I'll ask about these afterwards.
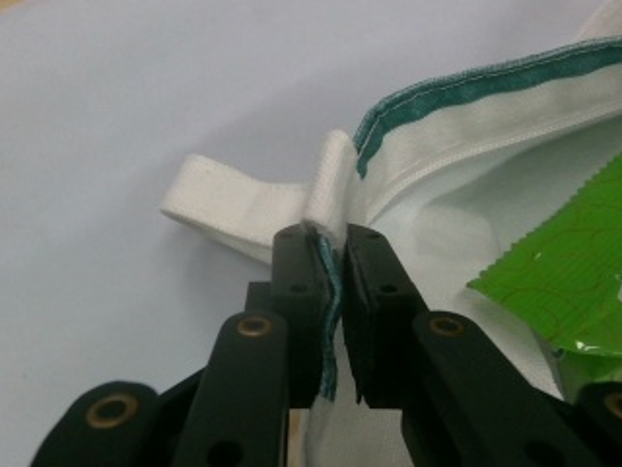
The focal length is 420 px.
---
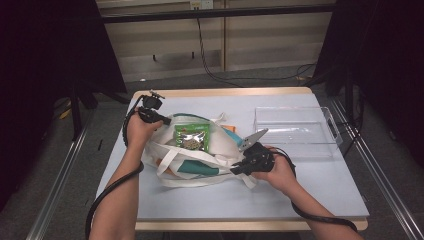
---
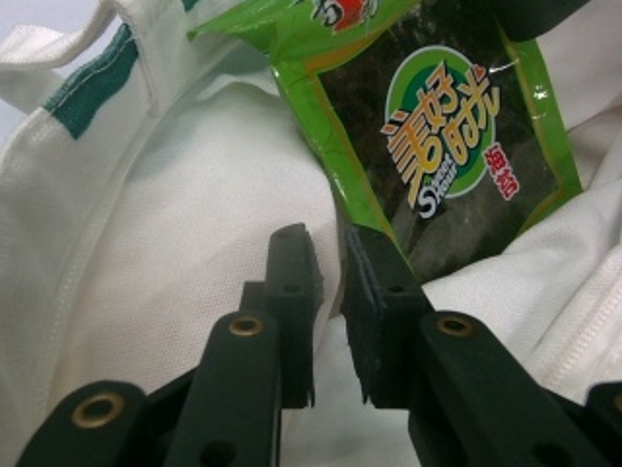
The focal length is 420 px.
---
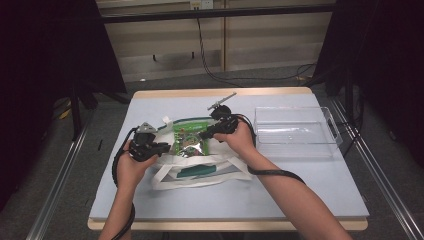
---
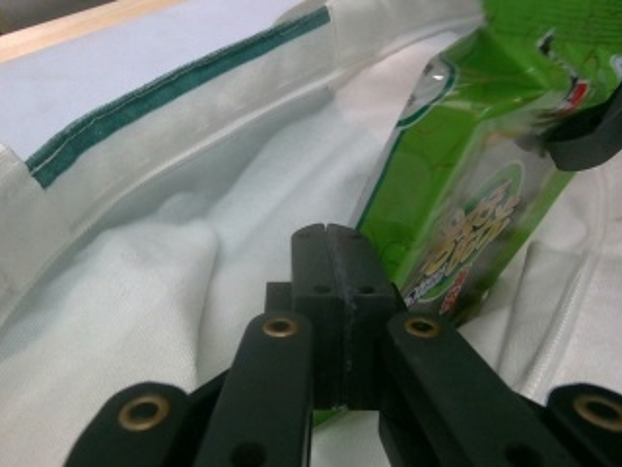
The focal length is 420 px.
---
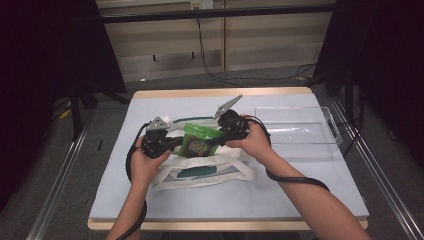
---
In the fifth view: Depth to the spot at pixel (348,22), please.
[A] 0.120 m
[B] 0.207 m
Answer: [B]
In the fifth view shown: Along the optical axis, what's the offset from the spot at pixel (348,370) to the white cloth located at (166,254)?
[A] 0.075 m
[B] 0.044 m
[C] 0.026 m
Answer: [A]
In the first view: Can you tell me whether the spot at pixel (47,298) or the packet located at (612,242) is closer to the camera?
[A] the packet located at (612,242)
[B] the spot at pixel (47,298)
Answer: [A]
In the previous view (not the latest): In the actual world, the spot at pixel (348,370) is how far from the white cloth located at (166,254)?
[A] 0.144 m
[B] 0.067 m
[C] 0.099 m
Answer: [C]
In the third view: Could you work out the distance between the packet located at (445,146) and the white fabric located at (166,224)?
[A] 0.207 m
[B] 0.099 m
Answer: [B]
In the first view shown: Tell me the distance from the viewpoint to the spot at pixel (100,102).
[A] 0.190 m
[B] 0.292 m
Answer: [A]
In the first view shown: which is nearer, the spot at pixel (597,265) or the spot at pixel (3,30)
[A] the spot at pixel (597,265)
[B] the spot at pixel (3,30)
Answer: [A]
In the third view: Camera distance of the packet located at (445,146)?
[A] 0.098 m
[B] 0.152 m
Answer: [B]
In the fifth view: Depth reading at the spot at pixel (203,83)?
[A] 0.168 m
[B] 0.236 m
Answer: [A]
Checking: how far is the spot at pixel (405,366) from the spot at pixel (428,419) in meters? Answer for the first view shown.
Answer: 0.011 m
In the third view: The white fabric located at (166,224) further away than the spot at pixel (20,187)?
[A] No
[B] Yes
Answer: [B]
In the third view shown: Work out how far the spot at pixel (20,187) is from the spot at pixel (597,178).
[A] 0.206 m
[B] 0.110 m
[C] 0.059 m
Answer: [A]
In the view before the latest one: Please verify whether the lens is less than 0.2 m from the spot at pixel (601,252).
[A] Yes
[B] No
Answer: [A]
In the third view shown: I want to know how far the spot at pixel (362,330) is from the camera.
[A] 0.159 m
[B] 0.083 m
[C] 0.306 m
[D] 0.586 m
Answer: [B]
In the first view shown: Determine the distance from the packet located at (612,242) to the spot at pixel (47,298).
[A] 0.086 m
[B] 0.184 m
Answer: [B]
